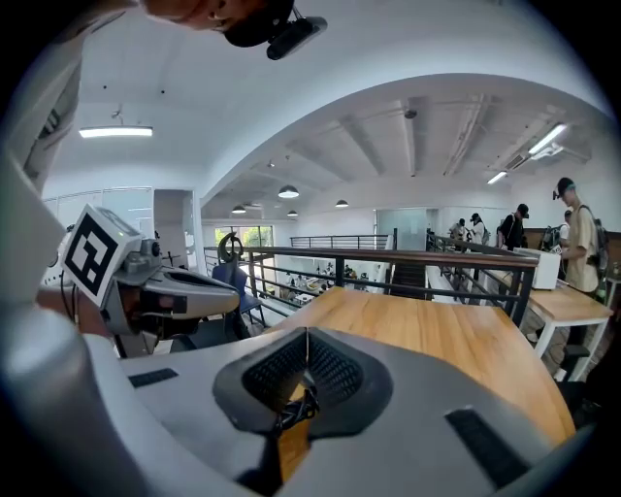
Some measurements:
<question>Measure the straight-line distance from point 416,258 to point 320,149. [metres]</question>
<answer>4.09</answer>
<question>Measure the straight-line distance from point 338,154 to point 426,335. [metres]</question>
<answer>4.77</answer>
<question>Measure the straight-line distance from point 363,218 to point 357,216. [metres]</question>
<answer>0.28</answer>
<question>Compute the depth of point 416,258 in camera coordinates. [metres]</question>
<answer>0.73</answer>
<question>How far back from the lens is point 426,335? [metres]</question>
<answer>0.39</answer>
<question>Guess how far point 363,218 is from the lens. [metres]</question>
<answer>6.32</answer>
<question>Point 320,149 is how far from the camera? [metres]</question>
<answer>3.55</answer>
